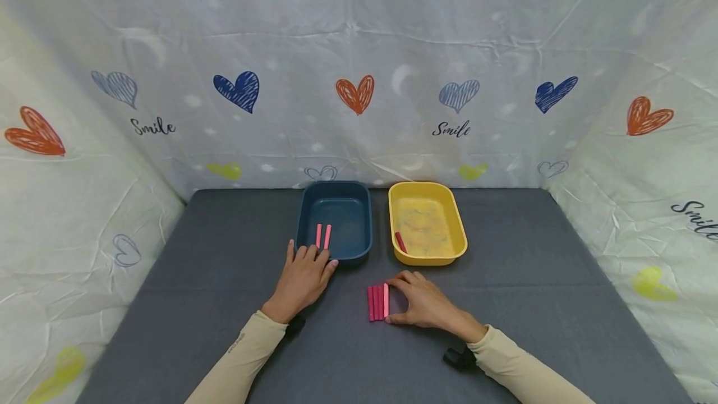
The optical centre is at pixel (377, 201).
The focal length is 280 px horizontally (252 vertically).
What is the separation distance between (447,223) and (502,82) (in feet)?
1.19

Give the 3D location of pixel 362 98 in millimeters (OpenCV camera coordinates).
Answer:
(-29, -219, 527)

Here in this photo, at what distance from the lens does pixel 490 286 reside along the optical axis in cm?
59.8

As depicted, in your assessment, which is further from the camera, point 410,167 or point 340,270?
point 410,167

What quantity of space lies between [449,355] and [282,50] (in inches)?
24.70

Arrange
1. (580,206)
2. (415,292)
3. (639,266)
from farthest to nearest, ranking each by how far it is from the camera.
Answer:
1. (580,206)
2. (639,266)
3. (415,292)

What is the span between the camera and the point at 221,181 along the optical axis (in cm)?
71.4

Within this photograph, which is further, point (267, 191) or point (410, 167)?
point (267, 191)

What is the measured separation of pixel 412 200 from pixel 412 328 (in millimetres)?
360

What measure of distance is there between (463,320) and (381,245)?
26.0cm

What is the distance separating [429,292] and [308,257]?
0.782ft

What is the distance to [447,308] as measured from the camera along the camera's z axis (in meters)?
0.47

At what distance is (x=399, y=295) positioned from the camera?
22.46 inches

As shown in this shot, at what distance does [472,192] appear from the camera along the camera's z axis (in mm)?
804

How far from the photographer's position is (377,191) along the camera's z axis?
0.75 metres

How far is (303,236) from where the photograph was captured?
638mm

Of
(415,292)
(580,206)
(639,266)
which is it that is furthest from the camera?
(580,206)

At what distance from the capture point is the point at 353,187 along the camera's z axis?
0.75 meters

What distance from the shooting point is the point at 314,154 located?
62.7 centimetres

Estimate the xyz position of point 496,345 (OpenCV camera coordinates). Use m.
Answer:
(0.184, 0.248, 0.430)

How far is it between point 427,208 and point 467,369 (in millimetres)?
402

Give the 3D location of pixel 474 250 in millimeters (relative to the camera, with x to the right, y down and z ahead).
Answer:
(230, 127, 660)

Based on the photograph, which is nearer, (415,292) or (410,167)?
(415,292)
